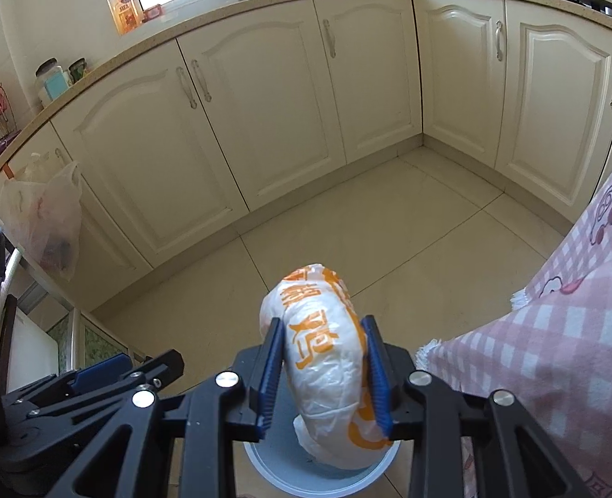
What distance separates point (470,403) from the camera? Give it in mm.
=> 65
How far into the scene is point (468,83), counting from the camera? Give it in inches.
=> 29.9
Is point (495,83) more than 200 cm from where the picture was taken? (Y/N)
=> N
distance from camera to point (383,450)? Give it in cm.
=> 10.3
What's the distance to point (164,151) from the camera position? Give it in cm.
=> 73.0
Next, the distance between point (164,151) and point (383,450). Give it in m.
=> 0.864
